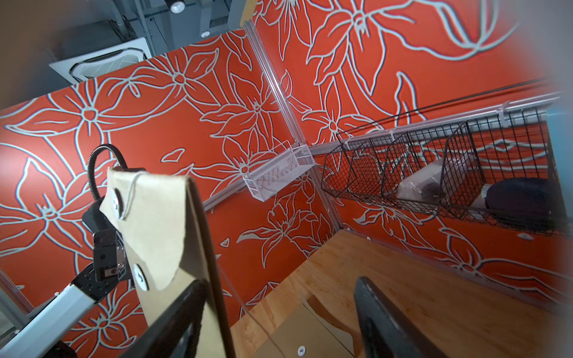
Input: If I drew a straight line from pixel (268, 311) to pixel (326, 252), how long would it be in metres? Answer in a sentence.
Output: The distance from pixel (268, 311) to pixel (326, 252) is 0.315m.
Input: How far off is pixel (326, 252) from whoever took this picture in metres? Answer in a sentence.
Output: Measured from the camera, pixel (326, 252) is 0.866m away.
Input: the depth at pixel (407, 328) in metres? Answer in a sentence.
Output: Pixel (407, 328) sits 0.064m from the camera.
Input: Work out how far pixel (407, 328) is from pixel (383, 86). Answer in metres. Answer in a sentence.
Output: Taking depth into account, pixel (407, 328) and pixel (383, 86) are 0.530m apart.
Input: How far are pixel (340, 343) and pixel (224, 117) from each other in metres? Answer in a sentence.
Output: Between pixel (340, 343) and pixel (224, 117), the distance is 0.777m.
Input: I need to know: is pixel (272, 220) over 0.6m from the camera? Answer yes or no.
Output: Yes
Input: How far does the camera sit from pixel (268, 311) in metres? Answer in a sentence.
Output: The z-distance from the camera to pixel (268, 311) is 0.738m.
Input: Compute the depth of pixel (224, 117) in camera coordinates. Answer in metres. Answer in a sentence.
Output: In this image, the depth of pixel (224, 117) is roughly 0.793m.
